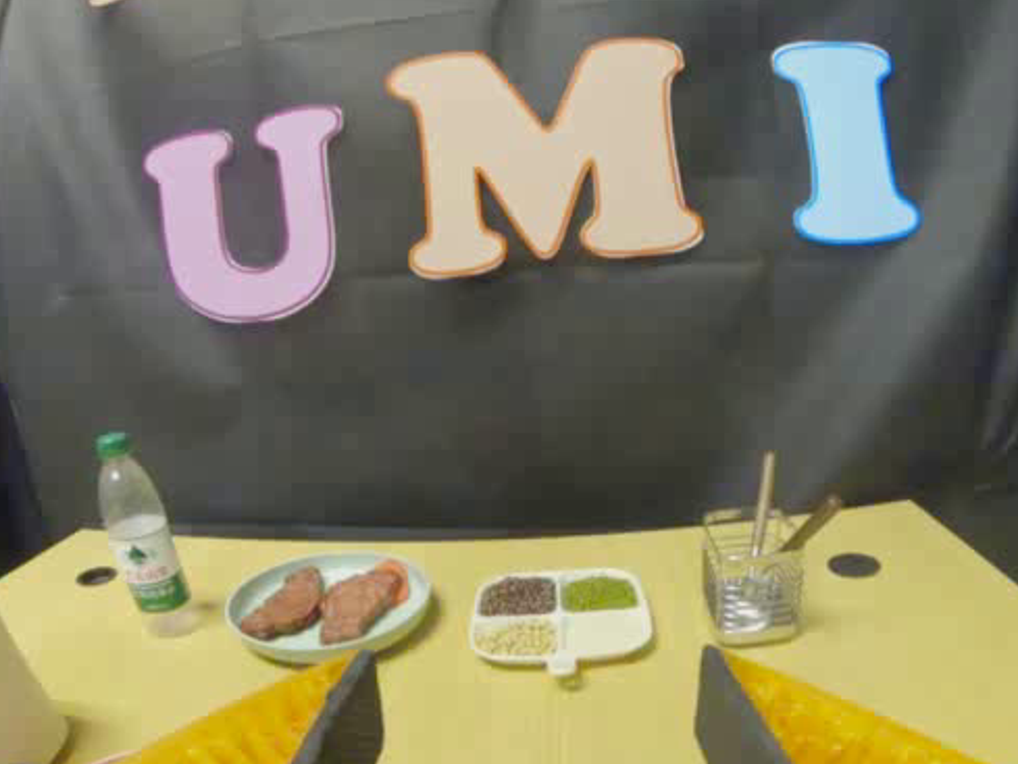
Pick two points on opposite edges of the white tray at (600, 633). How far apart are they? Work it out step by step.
Physical size ≈ 16.6 cm
Edges: (468, 626), (649, 619)
Size in pixels = √((649 - 468)² + (626 - 619)²) = 181 px
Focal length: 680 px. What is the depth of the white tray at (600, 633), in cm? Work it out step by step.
Distance = focal length × physical size / size in pixels = 680 × 16.6 / 181 = 62.4 cm
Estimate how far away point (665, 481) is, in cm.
89.6
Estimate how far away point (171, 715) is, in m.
0.446
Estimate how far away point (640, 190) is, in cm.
81.4
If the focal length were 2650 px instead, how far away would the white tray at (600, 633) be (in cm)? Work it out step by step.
Distance = focal length × physical size / size in pixels = 2650 × 16.6 / 181 = 243.0 cm
